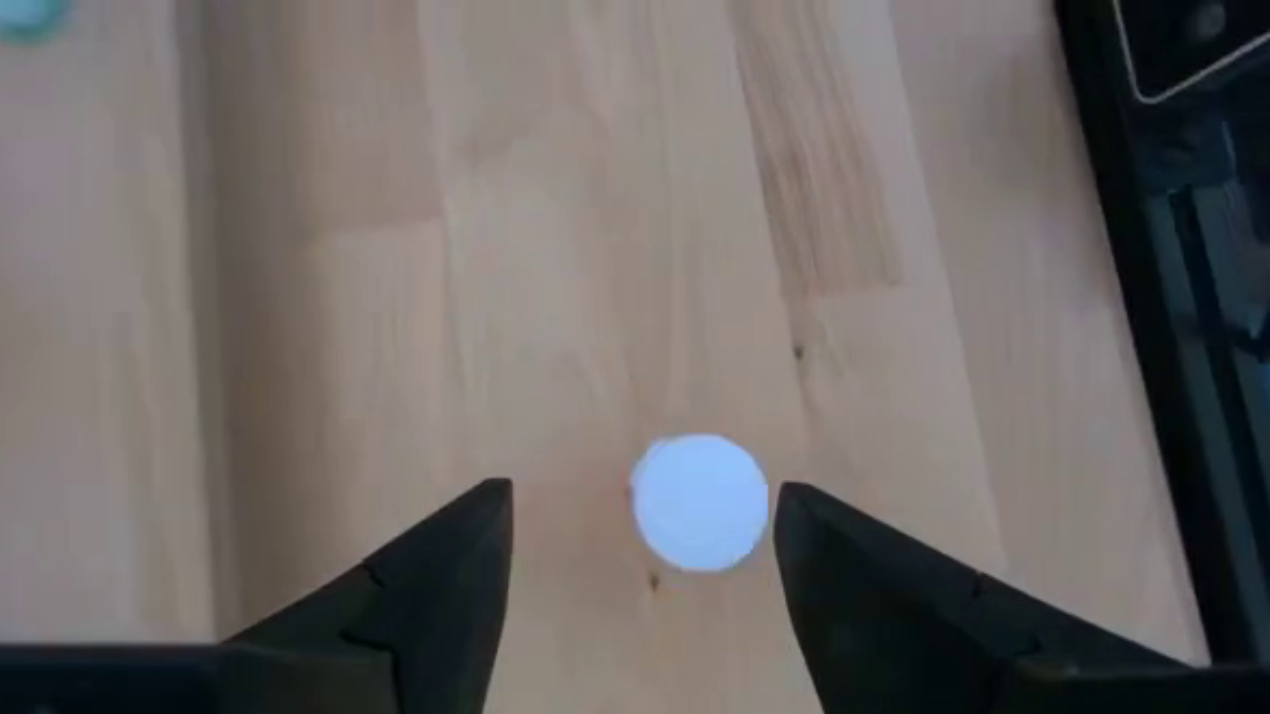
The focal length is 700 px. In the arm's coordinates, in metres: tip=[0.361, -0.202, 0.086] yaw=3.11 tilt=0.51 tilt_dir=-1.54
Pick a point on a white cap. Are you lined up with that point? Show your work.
White cap: pixel (699, 490)
Going straight down, the gripper lands at: (641, 517)
Gap right in the image ≈ 0.011 m
Gap up in the image ≈ 0.004 m
Image right, in the arm's axes = (cos(yaw), sin(yaw)) = (cos(3.11), sin(3.11)) = (-1.000, 0.032)
Image up, in the arm's axes = (-sin(yaw), cos(yaw)) = (-0.032, -1.000)
Move = gap right × image right + gap up × image up = 0.011 × (-1.000, 0.032) + 0.004 × (-0.032, -1.000) = (-0.011, -0.004) m
Goal = tip + move = (0.361, -0.202) + (-0.011, -0.004) = (0.350, -0.206) m
Length of the move = √((-0.011)² + (-0.004)²) = 0.012 m
Lined up (within 0.02 m)? 0.012 < 0.02, so yes
